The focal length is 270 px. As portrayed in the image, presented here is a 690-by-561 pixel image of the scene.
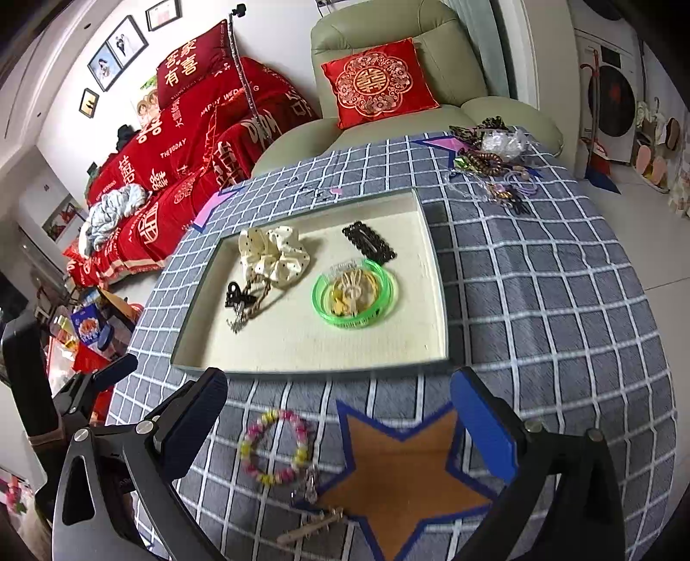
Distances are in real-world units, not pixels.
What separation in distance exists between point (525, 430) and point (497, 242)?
0.235 m

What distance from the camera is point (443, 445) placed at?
162 mm

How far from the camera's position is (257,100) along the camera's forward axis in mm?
1093

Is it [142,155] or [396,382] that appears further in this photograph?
[142,155]

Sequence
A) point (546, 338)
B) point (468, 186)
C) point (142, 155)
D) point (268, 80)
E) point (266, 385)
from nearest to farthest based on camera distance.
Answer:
1. point (546, 338)
2. point (266, 385)
3. point (468, 186)
4. point (268, 80)
5. point (142, 155)

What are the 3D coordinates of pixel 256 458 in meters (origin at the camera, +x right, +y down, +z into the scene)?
(-0.074, 0.148, 0.200)

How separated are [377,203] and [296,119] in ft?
4.544

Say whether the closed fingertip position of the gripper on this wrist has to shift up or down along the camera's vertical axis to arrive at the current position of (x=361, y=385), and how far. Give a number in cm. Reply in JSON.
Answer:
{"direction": "down", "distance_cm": 3.9}

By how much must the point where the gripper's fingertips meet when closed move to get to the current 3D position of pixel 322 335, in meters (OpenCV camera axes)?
(-0.016, 0.002, 0.123)

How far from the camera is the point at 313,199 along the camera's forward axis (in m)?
0.410

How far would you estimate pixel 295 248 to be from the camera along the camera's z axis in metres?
0.307

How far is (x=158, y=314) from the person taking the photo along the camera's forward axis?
15.43 inches

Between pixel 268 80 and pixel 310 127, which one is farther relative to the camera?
pixel 268 80

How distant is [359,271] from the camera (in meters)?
0.267

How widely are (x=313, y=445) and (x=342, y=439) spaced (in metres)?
0.025

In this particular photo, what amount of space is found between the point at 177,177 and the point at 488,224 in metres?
2.018

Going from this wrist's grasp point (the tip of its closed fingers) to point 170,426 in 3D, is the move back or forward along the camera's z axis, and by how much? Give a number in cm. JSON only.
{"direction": "back", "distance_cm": 6.4}

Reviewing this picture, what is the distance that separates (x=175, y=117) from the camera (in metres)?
1.256

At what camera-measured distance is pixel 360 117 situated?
85.9 centimetres

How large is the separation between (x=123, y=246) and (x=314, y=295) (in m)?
1.870

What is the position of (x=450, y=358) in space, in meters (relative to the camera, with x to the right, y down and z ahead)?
(0.093, 0.052, 0.200)

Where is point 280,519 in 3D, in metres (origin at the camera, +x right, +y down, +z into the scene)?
(-0.048, 0.188, 0.160)

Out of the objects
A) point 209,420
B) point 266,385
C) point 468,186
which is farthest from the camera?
point 468,186

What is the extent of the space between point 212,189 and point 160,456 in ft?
4.035

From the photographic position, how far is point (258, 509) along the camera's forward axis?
0.169m

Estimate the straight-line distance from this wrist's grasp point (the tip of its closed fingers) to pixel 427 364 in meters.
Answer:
0.077

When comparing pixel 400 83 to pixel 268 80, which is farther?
pixel 268 80
